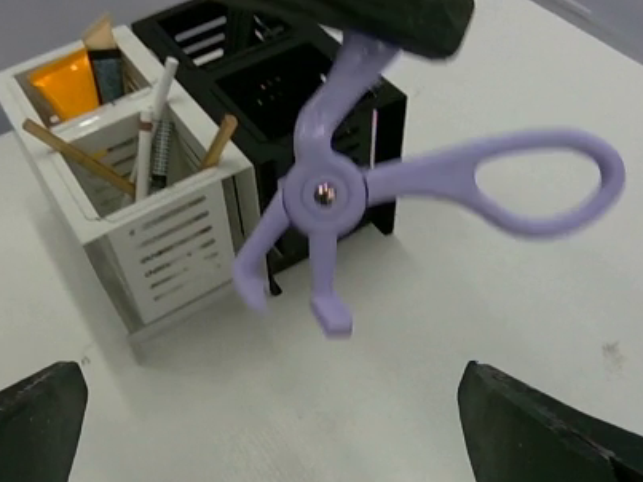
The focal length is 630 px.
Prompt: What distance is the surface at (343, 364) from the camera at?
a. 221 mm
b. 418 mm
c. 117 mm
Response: b

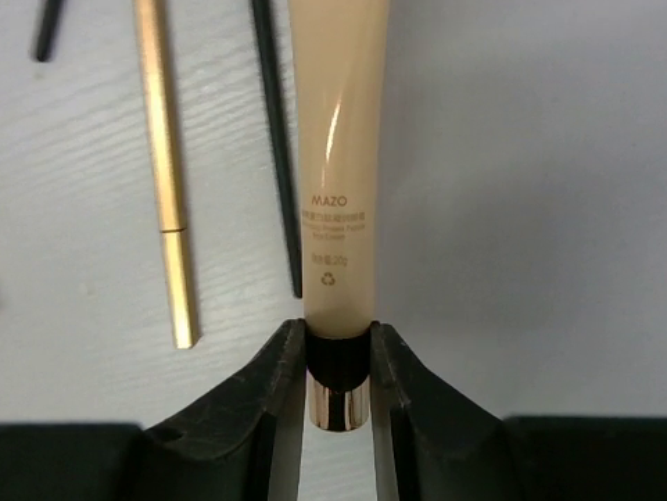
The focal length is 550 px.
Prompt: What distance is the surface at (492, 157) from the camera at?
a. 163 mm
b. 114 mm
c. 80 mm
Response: a

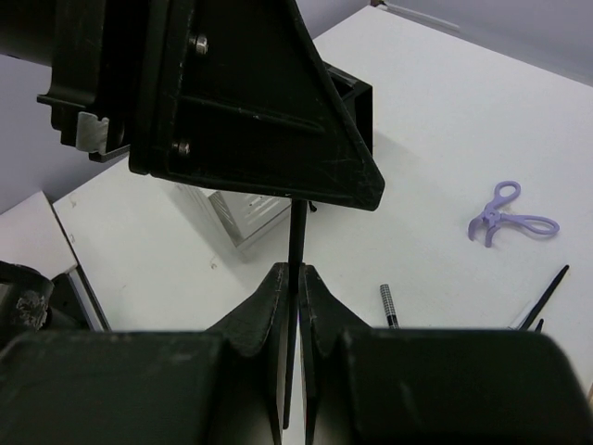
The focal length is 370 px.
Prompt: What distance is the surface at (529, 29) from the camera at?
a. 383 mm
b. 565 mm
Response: b

